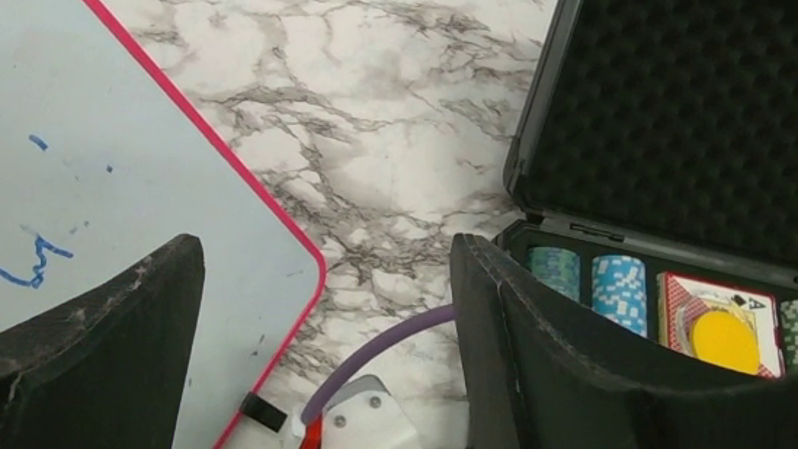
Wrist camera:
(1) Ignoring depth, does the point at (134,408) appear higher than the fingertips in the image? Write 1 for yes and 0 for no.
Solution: 0
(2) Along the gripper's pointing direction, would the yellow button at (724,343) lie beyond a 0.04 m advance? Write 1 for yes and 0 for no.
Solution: 1
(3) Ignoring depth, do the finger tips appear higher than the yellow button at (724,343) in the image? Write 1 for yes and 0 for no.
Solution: 1
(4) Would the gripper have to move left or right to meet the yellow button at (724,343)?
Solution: right
